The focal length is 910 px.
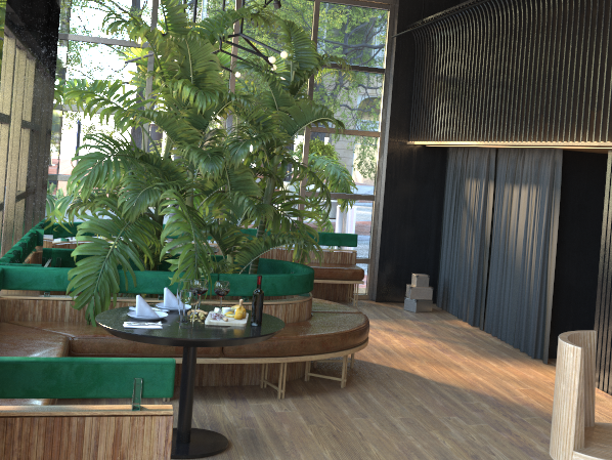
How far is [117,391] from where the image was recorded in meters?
4.05

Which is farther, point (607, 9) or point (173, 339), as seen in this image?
point (607, 9)

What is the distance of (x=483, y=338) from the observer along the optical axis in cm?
953

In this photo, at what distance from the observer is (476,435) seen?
6087 mm

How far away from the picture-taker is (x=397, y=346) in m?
8.87

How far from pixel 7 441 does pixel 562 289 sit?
599 centimetres

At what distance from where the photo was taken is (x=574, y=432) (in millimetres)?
3497

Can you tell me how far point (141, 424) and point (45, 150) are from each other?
10.7 feet

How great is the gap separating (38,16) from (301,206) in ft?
17.3

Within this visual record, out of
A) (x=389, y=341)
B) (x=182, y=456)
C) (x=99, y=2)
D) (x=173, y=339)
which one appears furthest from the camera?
(x=99, y=2)

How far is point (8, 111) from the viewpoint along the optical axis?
21.9ft

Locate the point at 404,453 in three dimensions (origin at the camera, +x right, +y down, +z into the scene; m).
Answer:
(0.62, 1.37, 5.66)

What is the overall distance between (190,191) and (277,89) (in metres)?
1.10

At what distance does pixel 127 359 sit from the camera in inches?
161

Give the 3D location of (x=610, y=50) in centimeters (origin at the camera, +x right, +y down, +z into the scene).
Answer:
(231, -136, 664)

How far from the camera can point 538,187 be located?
28.6 feet

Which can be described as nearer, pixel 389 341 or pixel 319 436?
pixel 319 436

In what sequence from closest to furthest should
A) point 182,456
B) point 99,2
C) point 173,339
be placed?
point 173,339 → point 182,456 → point 99,2

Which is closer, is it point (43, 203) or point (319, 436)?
point (319, 436)

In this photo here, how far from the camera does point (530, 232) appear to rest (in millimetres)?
8842

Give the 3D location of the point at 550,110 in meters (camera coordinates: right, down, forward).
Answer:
(2.08, -1.02, 7.56)

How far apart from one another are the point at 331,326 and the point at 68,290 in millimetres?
1958

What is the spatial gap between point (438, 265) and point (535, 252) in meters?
3.05
